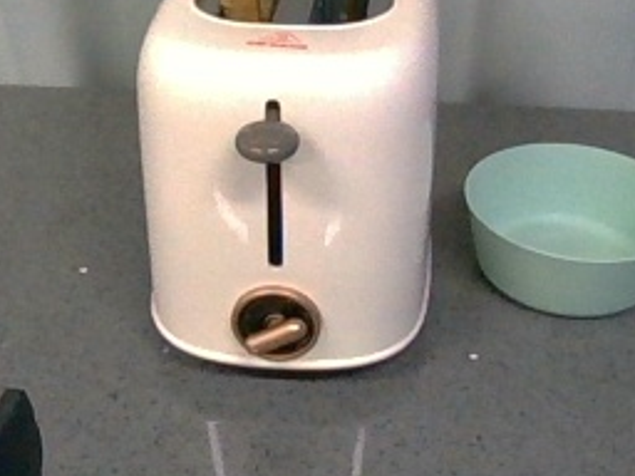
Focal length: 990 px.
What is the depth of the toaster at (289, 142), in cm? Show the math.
Physical span ~ 12.1 cm
Opposite edges: (142, 142), (432, 142)
Span in pixels = 432 - 142 = 290 px
Distance from the camera = focal length * physical span / span in pixels = 990 * 12.1 / 290 = 41.3 cm
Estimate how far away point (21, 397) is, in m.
0.100
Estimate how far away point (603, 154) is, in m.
0.574
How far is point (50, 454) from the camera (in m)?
0.427
